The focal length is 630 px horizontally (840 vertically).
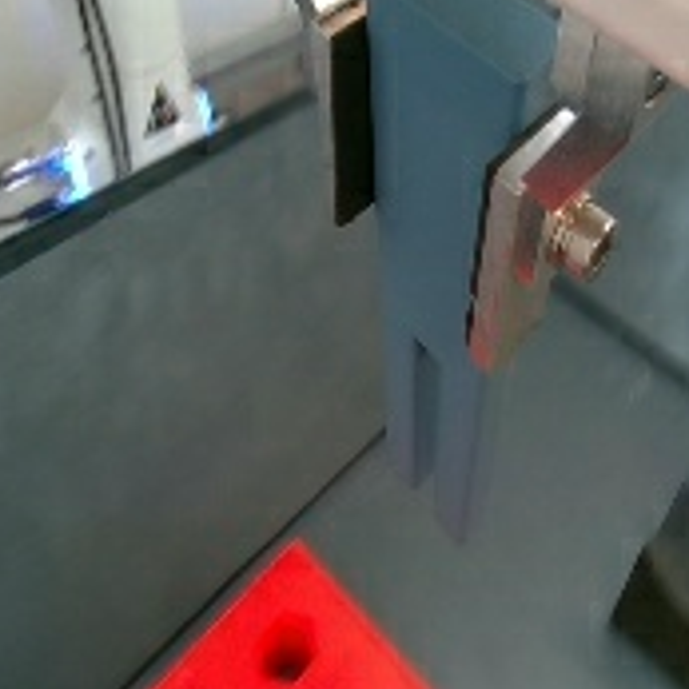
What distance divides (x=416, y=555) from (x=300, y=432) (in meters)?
0.114

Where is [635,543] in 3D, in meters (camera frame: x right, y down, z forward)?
(0.229, 0.118, 0.471)

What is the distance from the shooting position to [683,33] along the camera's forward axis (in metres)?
0.067

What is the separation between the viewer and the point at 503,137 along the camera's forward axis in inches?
4.39

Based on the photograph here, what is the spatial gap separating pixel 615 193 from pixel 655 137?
0.055 meters

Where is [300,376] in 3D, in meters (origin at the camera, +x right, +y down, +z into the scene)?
(-0.034, 0.019, 0.491)

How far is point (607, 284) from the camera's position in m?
0.613

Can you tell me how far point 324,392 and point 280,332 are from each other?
0.168ft

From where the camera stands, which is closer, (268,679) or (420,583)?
(268,679)

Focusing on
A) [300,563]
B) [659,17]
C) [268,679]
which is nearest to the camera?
[659,17]

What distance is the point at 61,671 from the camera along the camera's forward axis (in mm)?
390

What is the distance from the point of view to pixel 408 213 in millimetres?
148

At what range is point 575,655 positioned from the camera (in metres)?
0.420

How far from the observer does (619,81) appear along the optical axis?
0.301 ft

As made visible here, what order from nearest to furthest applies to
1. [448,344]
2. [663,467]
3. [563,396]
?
[448,344], [663,467], [563,396]

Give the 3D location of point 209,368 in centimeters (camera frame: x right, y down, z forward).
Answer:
(-9.6, 1.3, 45.5)

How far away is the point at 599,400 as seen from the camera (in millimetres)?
558

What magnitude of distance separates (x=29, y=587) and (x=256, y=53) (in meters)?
0.747

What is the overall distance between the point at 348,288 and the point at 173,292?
0.143m

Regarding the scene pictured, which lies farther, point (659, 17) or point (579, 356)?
point (579, 356)

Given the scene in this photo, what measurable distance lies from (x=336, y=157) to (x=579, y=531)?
1.352 ft

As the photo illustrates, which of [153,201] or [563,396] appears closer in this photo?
[153,201]

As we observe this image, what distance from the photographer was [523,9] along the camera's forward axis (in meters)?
0.115
